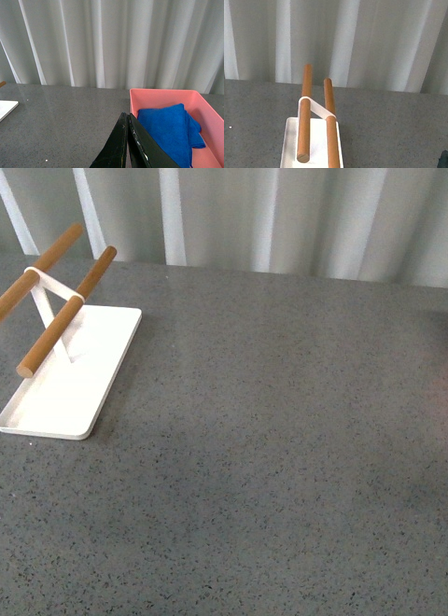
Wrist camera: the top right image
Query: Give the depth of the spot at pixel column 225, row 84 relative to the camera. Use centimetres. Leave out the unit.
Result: 69.3
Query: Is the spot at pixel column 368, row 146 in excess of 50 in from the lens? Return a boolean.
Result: False
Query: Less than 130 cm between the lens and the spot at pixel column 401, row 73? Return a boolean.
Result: True
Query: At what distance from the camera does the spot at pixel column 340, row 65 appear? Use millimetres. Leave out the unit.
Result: 728
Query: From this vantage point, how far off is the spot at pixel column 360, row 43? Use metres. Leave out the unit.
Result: 0.697
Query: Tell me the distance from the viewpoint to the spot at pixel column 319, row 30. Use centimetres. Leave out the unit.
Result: 69.3
